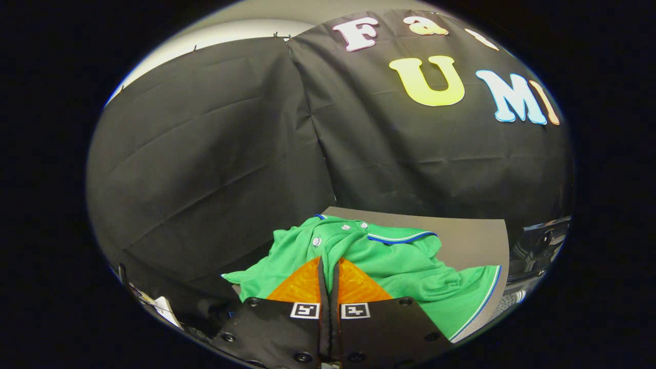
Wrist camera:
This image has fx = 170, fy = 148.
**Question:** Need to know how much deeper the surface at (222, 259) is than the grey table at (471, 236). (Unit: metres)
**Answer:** 0.351 m.

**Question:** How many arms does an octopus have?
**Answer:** An octopus has eight arms.

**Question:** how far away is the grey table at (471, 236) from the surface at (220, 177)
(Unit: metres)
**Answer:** 0.726 m.

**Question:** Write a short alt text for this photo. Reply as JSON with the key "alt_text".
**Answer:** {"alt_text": "Fisheye view from a gripper of a crumpled green shirt on a table, with colorful letters on a black curtain behind it"}

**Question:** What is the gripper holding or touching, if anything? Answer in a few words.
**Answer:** Apparently the green shirt

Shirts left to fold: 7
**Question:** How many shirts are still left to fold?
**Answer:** There are 7 shirts left to fold.

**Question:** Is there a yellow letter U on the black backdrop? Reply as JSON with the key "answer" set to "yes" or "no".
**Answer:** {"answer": "yes"}

